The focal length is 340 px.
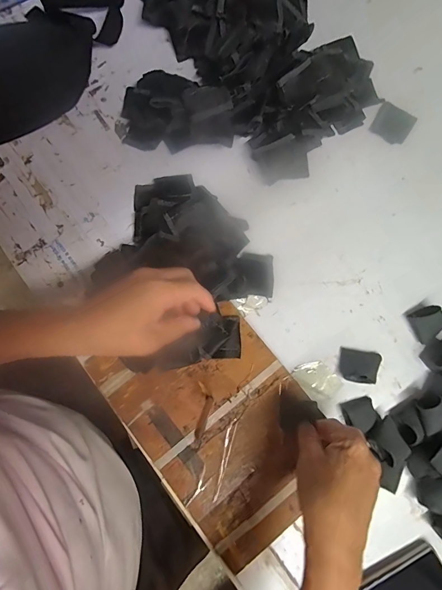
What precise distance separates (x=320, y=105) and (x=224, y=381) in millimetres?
370

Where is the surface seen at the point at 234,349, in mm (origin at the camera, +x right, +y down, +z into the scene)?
(16, 62, 381)

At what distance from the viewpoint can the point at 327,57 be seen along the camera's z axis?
448mm

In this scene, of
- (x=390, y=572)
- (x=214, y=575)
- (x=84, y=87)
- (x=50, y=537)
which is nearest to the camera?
(x=50, y=537)

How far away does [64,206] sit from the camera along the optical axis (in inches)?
17.27

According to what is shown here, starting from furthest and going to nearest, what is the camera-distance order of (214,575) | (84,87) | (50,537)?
(214,575) > (84,87) > (50,537)

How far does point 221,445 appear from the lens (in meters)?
0.371

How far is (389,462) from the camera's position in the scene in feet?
1.182

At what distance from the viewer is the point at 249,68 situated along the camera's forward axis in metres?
0.413

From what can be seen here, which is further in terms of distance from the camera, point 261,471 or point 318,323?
point 318,323

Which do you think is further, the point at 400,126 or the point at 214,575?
the point at 214,575

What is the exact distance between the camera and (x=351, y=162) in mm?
443

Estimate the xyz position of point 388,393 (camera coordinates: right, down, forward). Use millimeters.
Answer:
(196, 115, 393)

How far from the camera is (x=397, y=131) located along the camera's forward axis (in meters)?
0.457

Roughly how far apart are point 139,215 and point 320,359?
0.928 feet

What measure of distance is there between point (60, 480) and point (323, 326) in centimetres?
31.8

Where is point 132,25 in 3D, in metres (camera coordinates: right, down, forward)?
(-0.130, -0.395, 0.494)

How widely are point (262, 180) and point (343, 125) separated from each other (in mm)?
132

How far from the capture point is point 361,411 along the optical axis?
0.379 metres

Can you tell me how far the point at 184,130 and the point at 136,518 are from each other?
46.2cm

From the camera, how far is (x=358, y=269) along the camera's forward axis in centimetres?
42.2

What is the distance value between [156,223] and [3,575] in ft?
1.088
